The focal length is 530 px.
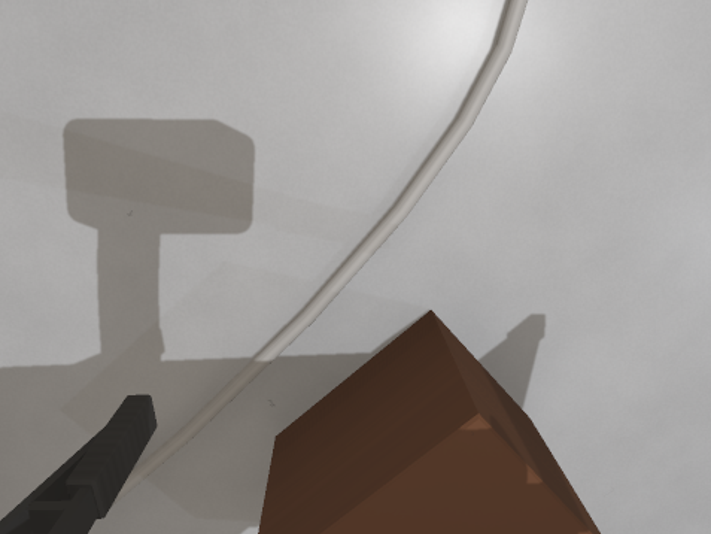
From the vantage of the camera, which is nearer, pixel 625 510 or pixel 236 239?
pixel 236 239

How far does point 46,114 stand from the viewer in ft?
0.45

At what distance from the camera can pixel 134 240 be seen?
5.84 inches

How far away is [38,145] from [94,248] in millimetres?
30

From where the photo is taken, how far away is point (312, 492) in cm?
12.7

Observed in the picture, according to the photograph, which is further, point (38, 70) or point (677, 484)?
point (677, 484)

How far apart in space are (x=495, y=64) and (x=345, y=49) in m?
0.04

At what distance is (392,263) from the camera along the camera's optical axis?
0.15m

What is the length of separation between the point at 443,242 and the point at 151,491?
0.12 m

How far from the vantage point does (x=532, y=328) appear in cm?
16.1

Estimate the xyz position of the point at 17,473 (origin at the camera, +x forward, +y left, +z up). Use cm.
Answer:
(16.9, 10.6, -6.5)

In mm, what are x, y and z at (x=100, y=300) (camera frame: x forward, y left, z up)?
(153, 73, -10)

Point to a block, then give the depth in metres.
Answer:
(419,463), 0.107 metres

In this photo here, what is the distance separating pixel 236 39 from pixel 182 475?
5.18 inches

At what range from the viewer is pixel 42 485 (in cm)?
8.3

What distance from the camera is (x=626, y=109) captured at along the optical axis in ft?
0.47

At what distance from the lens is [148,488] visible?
17.3 centimetres
